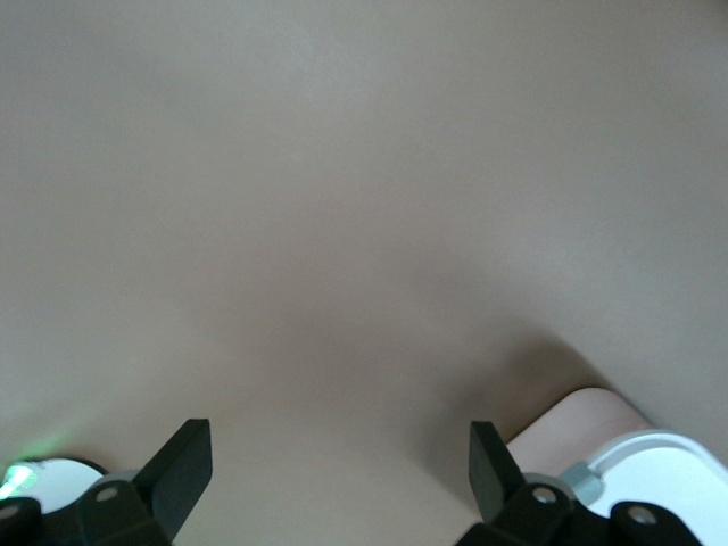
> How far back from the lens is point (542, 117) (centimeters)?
47 centimeters, roughly.
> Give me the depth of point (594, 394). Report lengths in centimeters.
53 centimeters or so.
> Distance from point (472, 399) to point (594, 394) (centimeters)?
Roughly 15 centimeters in a straight line.
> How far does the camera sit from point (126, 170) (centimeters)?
Its depth is about 51 centimeters.
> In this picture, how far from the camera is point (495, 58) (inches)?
Around 18 inches.
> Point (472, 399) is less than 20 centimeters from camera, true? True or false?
false
